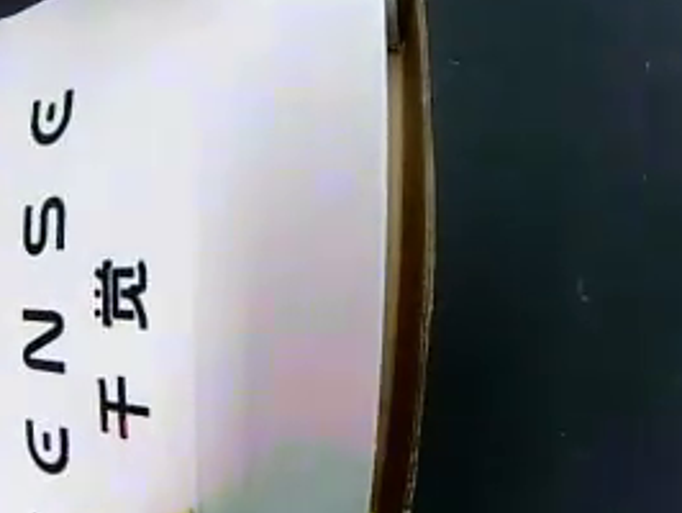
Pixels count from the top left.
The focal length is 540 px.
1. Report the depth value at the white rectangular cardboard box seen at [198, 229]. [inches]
3.8 inches
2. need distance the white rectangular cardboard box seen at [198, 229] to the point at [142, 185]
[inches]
0.7 inches
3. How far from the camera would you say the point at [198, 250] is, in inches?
3.8 inches
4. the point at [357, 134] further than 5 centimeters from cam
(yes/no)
Yes
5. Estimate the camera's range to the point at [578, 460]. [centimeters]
13.9 centimeters
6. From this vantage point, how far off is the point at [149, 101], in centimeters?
10.3 centimeters
